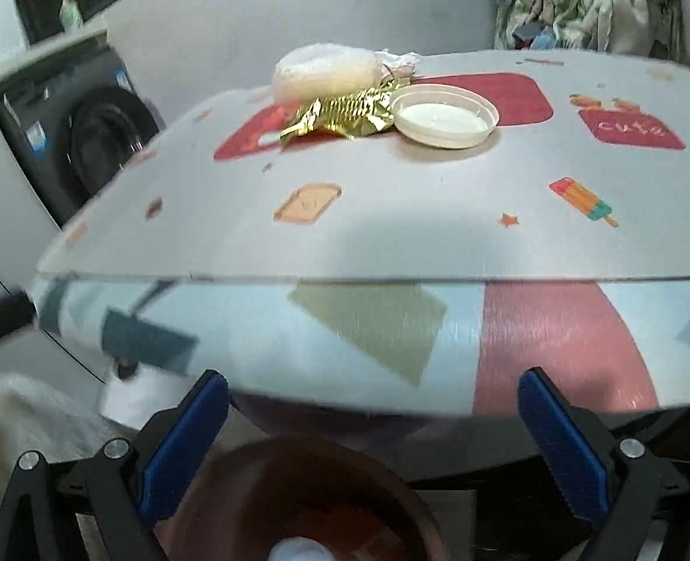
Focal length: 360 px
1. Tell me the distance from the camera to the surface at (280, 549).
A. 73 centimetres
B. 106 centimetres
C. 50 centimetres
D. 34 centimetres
D. 34 centimetres
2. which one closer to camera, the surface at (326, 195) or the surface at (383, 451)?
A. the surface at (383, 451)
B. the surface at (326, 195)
B. the surface at (326, 195)
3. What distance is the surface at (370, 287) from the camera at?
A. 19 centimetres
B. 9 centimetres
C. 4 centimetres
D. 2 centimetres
A. 19 centimetres
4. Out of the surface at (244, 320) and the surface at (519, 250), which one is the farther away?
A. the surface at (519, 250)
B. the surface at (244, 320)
B. the surface at (244, 320)
